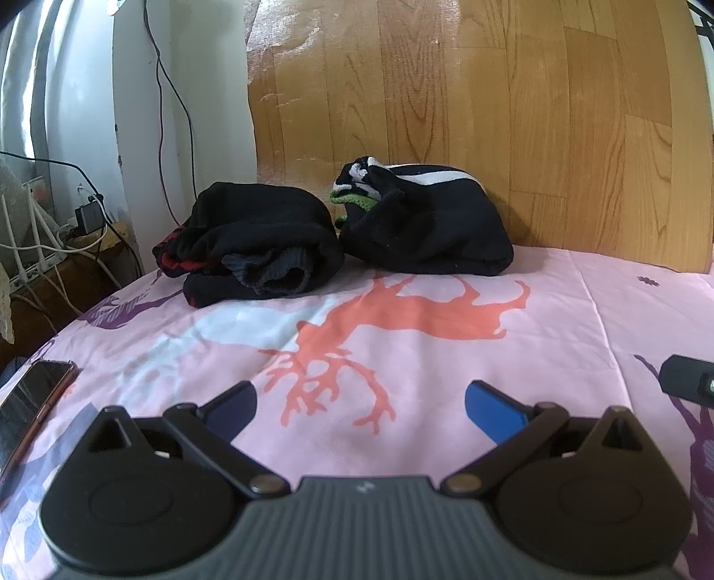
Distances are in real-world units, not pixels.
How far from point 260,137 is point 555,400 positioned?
524 mm

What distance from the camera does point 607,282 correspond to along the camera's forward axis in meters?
0.301

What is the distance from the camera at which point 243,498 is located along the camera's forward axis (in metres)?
0.060

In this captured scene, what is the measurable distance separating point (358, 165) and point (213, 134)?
0.316m

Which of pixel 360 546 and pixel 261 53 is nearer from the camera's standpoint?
pixel 360 546

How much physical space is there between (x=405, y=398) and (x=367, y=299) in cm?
12.0

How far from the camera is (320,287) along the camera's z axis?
0.307 metres

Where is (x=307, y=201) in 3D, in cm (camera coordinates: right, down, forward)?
(-6.2, -11.6, 34.4)

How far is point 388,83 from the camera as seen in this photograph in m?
0.385

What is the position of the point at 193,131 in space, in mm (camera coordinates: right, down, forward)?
(-310, -321, 481)

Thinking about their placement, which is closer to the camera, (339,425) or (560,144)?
(339,425)

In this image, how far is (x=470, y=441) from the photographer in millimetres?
152

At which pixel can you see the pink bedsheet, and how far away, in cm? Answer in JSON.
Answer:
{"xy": [446, 402], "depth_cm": 17.8}

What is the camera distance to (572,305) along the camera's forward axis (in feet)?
0.862

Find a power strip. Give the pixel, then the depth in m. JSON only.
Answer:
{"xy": [90, 217], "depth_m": 0.431}

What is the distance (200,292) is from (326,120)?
322 mm

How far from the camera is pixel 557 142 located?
13.75 inches

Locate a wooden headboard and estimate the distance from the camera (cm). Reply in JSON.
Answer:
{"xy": [491, 112], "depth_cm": 36.4}

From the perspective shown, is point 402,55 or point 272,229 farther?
point 402,55

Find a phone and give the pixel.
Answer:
(31,402)

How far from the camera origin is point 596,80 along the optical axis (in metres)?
0.282
